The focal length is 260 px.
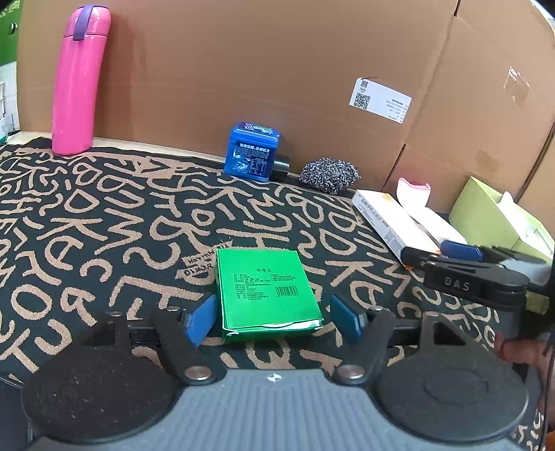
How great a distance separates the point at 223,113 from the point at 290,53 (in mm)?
114

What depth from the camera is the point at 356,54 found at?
242 millimetres

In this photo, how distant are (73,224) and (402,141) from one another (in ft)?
1.306

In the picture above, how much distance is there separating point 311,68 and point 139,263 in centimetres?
27.5

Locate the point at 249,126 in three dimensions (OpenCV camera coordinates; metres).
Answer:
(-0.029, -0.129, 0.288)

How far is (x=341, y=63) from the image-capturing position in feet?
0.824

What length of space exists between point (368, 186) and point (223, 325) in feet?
1.020

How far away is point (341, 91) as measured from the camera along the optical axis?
27.5cm

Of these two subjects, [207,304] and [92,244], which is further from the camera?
[92,244]

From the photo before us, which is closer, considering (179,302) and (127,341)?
(127,341)

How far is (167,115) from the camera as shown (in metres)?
0.296

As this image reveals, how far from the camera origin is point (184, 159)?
0.298 meters

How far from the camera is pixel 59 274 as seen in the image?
137 millimetres

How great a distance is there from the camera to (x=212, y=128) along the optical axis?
12.24 inches

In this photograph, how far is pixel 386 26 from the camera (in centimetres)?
21.1

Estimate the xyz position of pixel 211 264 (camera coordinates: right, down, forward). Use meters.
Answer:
(-0.047, 0.022, 0.188)

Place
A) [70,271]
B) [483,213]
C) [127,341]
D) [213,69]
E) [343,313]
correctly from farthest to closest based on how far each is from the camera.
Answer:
1. [483,213]
2. [213,69]
3. [70,271]
4. [343,313]
5. [127,341]

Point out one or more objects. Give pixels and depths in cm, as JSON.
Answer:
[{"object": "grey steel-wool scrubber", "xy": [329, 175], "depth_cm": 31.1}, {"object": "tall pink metal flask", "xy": [77, 83], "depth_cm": 20.2}, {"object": "brown cardboard wall", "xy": [278, 69], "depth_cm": 26.1}, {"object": "small blue square tin", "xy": [253, 151], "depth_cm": 27.7}, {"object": "flat green cardboard box", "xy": [264, 289], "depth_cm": 15.3}, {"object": "black-and-tan scribble-pattern cloth", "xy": [104, 222], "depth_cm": 18.6}]
